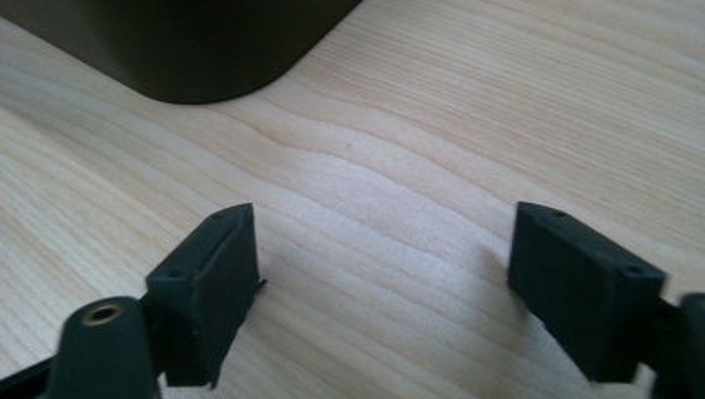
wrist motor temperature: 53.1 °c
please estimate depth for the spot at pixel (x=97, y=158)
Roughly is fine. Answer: Around 12 cm
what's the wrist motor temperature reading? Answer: the wrist motor is reading 53.1 °c.
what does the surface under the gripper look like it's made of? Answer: it looks like wood, or something with a wood-grain finish.
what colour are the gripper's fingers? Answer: black or very dark
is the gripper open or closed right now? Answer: the gripper is open.
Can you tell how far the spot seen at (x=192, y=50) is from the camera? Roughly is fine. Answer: Around 11 cm
